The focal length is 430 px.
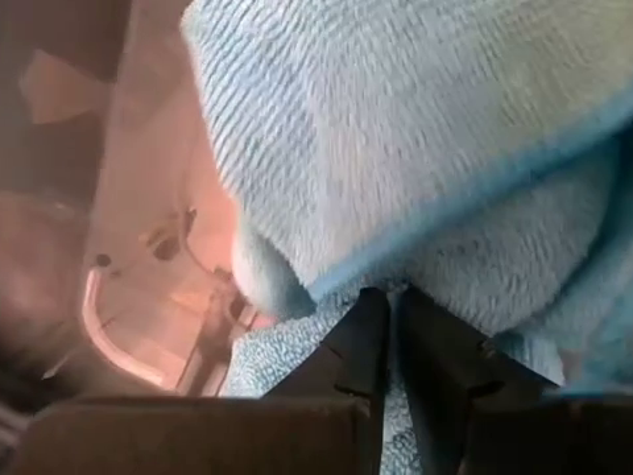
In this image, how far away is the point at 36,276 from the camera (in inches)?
7.21

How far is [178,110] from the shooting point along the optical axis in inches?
5.64

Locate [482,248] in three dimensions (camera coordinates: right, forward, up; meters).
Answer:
(0.037, 0.092, -0.002)

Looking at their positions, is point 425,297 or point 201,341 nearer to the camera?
point 425,297

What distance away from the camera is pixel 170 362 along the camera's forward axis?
0.184 metres

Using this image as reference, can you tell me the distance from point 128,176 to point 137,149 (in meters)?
0.011

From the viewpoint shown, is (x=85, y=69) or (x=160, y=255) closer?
(x=85, y=69)

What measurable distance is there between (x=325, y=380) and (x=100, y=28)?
0.134 m

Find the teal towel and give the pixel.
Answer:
[456, 157]

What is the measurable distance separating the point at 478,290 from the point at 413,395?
0.027 m

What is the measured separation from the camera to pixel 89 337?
0.620 ft

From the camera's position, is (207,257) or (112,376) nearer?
(207,257)

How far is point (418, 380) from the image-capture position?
83 millimetres

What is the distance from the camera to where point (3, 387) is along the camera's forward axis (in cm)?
20.1

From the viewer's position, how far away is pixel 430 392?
76mm

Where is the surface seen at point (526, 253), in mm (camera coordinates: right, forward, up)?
(47, 91, -4)

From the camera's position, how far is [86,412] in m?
0.037

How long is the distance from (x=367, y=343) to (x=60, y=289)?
157 millimetres
